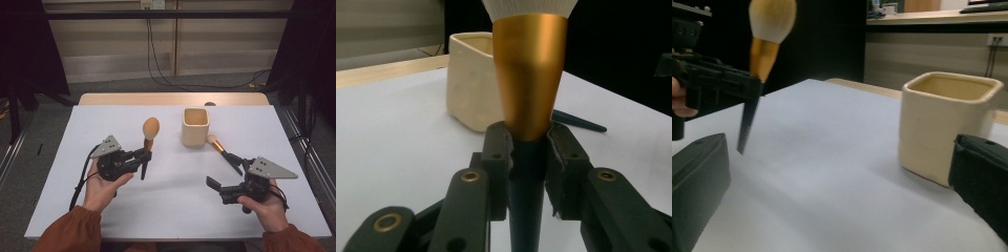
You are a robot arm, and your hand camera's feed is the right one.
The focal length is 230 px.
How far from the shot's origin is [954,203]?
0.828ft

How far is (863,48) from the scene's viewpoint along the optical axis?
1416 millimetres

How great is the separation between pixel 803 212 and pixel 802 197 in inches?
0.88

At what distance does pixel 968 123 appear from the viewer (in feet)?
0.739

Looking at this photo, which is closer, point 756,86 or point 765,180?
point 756,86

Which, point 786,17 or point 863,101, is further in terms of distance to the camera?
point 863,101

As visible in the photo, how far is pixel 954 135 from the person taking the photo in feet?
0.767

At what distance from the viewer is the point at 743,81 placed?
0.232 m

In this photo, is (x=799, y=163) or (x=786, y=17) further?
(x=799, y=163)

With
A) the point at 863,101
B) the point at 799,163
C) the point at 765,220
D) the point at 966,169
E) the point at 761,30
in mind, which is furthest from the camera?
the point at 863,101

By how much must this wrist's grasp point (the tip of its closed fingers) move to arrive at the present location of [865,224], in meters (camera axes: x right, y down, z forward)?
(0.028, 0.092, 0.120)

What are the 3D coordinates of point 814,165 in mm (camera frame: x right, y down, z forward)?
(-37, 56, 320)

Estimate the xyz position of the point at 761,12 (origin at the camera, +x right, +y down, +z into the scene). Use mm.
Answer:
(-74, -108, 209)

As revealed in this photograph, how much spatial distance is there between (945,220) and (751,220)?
7.83 inches

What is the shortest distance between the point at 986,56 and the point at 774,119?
131.5 cm

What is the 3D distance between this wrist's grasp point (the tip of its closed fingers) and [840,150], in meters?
0.238

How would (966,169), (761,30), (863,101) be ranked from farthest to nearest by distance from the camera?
(863,101)
(761,30)
(966,169)

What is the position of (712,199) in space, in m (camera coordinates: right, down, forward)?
(-0.043, 0.025, 0.073)

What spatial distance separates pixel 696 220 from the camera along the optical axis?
0.064m

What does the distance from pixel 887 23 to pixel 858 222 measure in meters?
1.243

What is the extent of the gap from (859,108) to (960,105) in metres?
0.272

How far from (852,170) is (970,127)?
145 mm

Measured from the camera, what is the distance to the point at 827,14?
1129 millimetres

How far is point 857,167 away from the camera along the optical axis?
312 millimetres

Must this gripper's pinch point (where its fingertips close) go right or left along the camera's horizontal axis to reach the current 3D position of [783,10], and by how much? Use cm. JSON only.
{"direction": "left", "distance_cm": 5.1}

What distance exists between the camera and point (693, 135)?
41.7cm

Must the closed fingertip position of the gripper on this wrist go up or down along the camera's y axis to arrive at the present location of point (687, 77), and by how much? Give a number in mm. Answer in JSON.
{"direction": "up", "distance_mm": 56}
